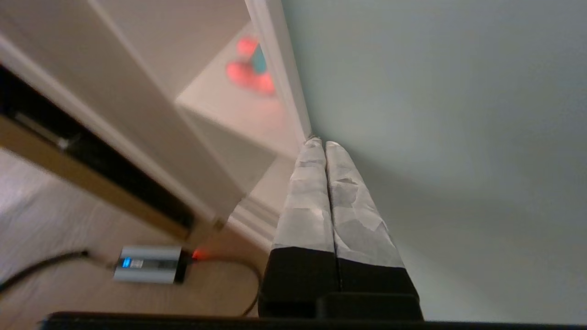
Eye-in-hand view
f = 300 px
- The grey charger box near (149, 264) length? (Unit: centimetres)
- 24.1 centimetres, roughly.
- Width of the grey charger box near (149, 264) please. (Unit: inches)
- About 4.6 inches across.
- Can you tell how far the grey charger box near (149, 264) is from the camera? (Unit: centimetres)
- About 96.3 centimetres.
